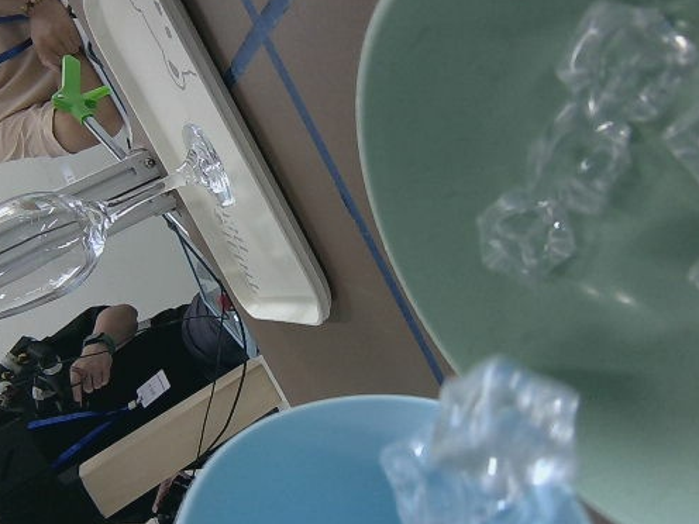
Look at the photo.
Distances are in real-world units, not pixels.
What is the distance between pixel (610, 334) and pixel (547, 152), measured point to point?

Approximately 5.2 centimeters

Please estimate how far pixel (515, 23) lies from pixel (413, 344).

Approximately 22.5 centimeters

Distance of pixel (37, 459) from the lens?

Approximately 116.2 centimeters

